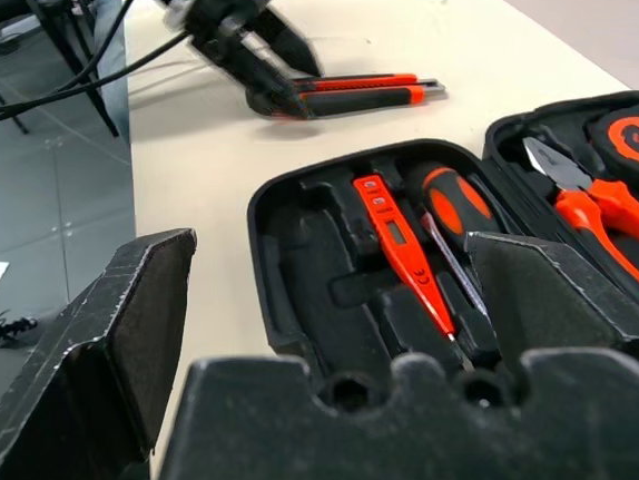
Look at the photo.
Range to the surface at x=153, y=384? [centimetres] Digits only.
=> 7.0
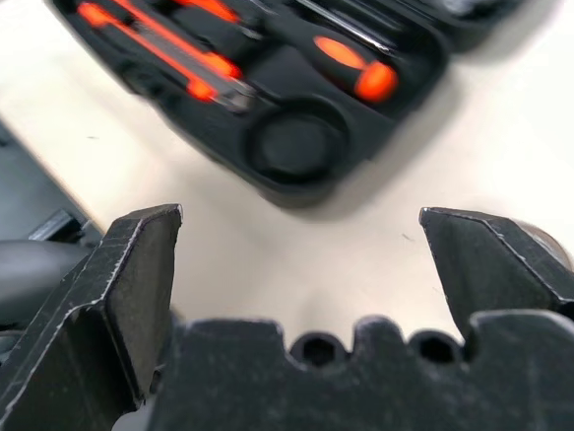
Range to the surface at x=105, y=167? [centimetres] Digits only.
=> 22.3
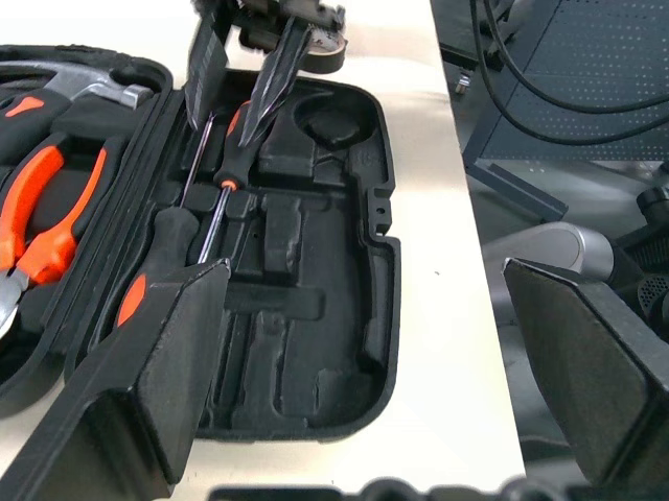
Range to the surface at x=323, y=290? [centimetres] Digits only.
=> 22.4
